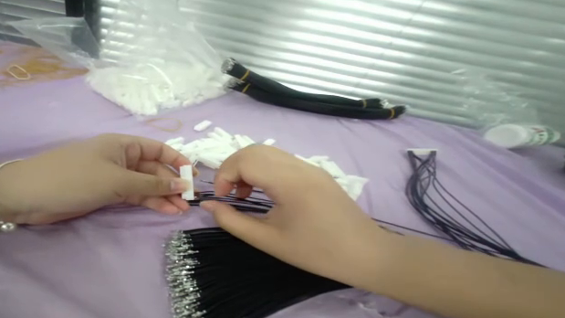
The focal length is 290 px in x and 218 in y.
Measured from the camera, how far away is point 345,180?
1.074 feet

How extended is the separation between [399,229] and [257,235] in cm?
16.4

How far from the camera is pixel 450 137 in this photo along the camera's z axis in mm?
597

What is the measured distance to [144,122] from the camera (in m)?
0.313

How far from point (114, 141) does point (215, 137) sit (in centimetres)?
17.2

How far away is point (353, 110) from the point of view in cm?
58.5

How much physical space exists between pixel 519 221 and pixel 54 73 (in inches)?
23.67

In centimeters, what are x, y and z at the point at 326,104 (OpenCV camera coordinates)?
(6.5, -12.2, 56.4)

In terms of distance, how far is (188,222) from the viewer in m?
0.196

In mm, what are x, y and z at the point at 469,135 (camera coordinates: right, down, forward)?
(294, -47, 637)

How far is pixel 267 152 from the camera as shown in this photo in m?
0.183

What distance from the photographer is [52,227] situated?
14.4cm

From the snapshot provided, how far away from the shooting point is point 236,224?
0.178 m

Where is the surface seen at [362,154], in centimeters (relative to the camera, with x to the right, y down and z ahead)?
(9.4, -0.5, 42.8)

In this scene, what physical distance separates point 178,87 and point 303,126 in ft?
0.652

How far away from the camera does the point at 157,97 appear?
1.185 ft

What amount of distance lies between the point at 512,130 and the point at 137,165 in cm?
61.7
